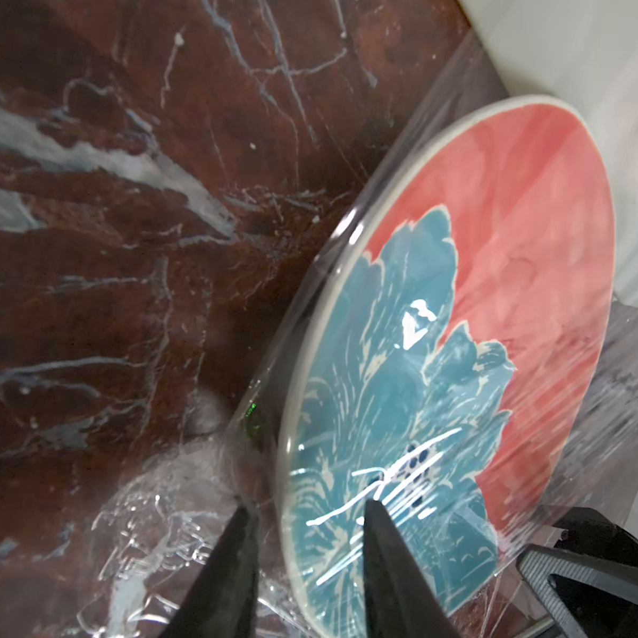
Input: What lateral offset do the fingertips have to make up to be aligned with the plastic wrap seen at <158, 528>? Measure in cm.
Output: 4.8 centimeters to the left.
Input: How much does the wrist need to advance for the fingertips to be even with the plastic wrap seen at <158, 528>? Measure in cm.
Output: 1.0 centimeters in the pointing direction.
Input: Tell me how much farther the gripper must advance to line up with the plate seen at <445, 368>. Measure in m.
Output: Estimated 0.059 meters.
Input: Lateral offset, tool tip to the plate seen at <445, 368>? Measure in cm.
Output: About 5.5 centimeters to the right, I think.
